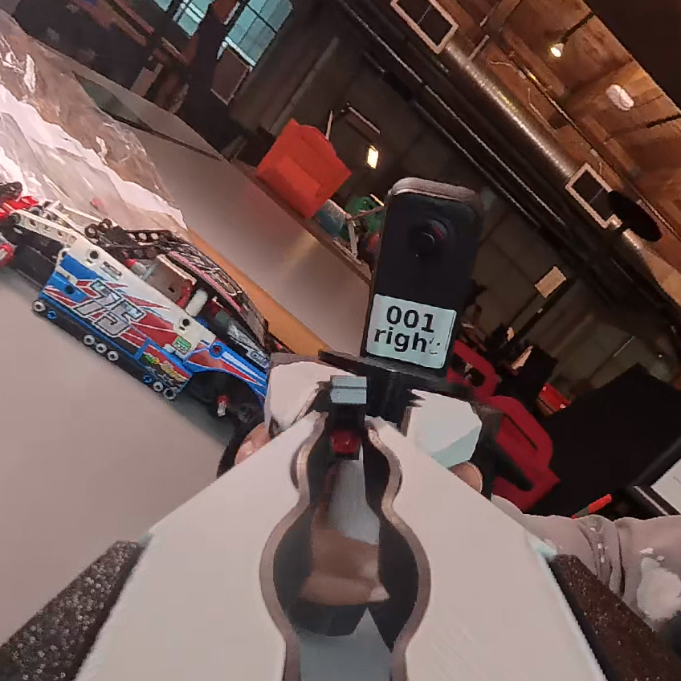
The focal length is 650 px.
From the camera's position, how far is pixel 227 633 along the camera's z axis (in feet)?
0.25

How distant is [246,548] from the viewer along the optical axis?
0.09m

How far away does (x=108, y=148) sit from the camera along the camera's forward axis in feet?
2.35

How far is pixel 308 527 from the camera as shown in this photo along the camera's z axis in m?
0.10

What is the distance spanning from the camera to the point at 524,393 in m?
4.84

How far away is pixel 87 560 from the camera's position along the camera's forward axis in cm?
24.1
